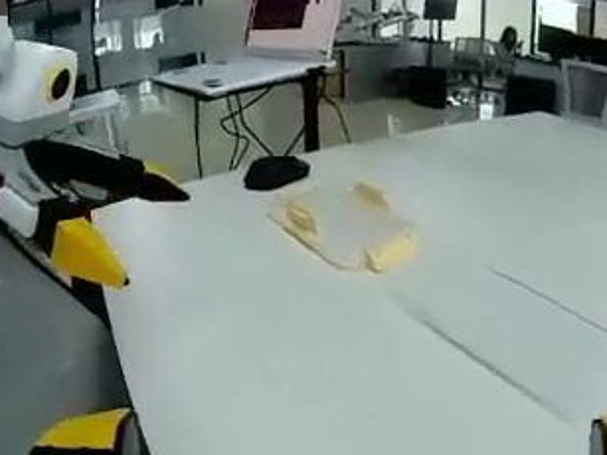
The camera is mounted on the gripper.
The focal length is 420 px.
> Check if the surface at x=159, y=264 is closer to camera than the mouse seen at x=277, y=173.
yep
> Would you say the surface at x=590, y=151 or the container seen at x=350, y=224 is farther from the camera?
the surface at x=590, y=151
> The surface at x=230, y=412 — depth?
25.3 cm
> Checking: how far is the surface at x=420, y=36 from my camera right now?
503.7 cm
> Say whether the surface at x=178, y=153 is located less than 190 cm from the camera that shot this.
nope
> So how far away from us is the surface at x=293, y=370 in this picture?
28.4 cm
